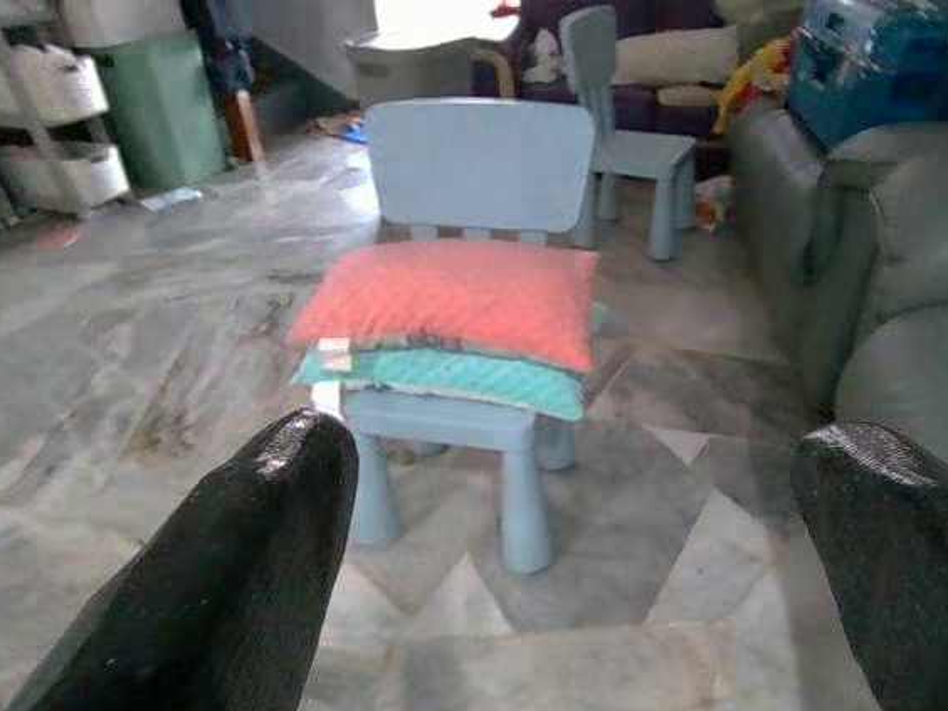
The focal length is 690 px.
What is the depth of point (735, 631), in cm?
104.1
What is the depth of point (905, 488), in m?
0.08
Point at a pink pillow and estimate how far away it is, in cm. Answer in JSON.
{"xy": [500, 298], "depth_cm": 96.3}
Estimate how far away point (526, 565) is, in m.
1.12
